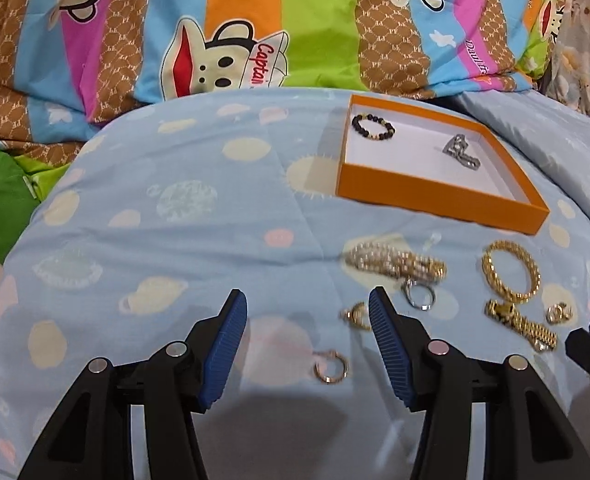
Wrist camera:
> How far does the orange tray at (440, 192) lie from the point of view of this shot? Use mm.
About 201 millimeters
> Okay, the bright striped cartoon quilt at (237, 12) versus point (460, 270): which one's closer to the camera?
Point (460, 270)
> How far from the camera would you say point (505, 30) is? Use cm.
About 45.1 centimeters
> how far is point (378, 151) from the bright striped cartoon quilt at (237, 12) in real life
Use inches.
About 13.4 inches
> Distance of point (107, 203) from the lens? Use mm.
About 209 millimeters
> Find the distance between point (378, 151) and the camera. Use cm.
About 29.2 centimeters
